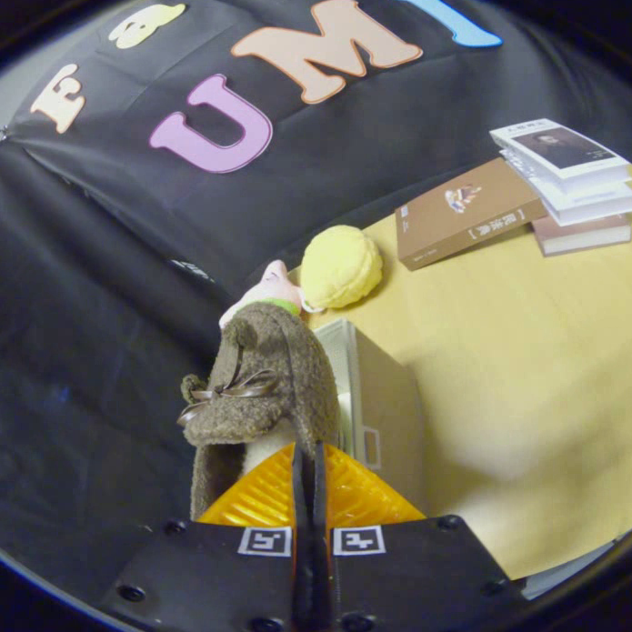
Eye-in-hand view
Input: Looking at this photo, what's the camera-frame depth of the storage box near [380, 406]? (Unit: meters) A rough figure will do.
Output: 0.26 meters
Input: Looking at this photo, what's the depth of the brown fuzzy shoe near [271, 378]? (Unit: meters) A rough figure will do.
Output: 0.16 meters
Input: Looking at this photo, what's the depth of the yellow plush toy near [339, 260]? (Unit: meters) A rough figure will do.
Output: 0.49 meters
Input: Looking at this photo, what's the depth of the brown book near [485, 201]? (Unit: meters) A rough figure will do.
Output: 0.38 meters
